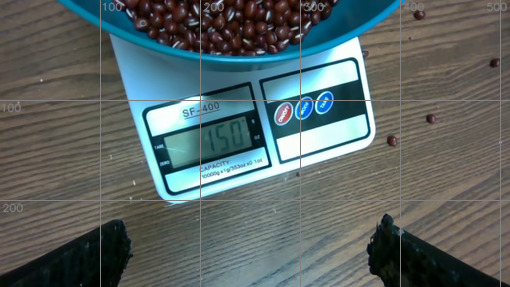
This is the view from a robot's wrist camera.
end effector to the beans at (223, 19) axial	7.0 cm
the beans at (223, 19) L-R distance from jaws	1.5 cm to the left
